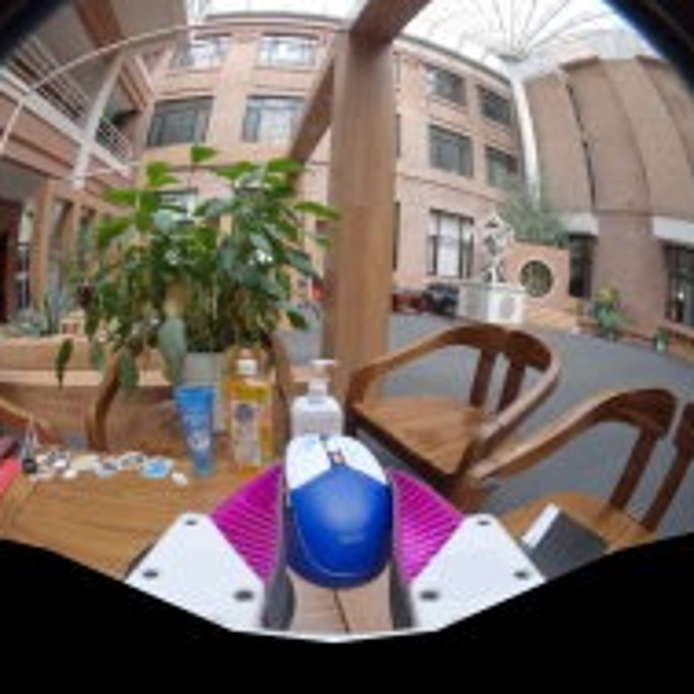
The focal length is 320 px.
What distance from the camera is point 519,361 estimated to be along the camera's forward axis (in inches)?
45.61

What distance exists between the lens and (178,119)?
5253 mm

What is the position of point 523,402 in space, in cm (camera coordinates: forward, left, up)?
(83.1, -51.8, -15.8)

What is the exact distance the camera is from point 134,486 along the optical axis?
0.415m

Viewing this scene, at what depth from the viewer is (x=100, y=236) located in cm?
74.6

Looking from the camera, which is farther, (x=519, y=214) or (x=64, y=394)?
(x=519, y=214)

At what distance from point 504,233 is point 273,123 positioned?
5.486 metres

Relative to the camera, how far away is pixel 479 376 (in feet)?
4.391

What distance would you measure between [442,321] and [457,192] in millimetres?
3823

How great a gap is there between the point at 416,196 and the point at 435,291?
2.494 metres

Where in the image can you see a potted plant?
(200, 255)

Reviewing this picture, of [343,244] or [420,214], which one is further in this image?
[420,214]

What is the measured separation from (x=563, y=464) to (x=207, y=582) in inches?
82.93

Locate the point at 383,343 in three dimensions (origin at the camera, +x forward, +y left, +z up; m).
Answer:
(1.705, -0.196, 0.021)

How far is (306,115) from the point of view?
2.572 m

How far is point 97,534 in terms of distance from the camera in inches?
11.12

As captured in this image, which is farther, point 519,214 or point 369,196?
point 519,214

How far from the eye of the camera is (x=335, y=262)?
160.9cm
